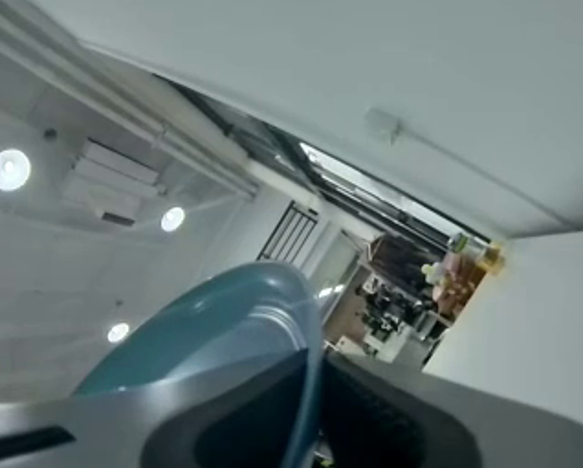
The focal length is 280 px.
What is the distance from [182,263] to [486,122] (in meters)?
6.764

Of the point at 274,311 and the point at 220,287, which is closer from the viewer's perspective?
the point at 274,311

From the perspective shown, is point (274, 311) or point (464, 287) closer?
point (274, 311)

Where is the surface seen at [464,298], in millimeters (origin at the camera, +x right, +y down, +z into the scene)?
(636, 248, 894)

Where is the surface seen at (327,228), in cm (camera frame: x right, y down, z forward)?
(73.2, -11.0, 561.7)

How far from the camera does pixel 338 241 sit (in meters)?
5.583

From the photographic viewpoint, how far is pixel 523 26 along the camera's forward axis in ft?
0.673

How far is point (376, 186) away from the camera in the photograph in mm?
2440

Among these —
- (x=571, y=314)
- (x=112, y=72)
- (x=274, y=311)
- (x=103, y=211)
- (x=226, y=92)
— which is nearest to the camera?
(x=274, y=311)

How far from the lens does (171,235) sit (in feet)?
18.993

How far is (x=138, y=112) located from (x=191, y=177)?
6.923 feet

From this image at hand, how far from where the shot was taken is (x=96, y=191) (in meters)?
4.039

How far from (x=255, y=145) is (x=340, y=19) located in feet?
14.693

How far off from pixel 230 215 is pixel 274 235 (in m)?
1.276

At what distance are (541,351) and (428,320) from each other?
3.798 meters

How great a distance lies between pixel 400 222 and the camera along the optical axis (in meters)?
3.073

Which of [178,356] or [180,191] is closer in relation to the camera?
[178,356]

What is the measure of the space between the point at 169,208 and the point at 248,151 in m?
1.966

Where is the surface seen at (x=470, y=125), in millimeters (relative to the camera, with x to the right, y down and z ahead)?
(350, -213, 450)

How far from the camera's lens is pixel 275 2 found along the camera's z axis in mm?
447

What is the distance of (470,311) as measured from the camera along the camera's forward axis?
0.788 meters

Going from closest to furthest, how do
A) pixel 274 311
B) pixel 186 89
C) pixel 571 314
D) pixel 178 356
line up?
pixel 274 311 < pixel 178 356 < pixel 571 314 < pixel 186 89

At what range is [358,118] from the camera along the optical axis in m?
0.733
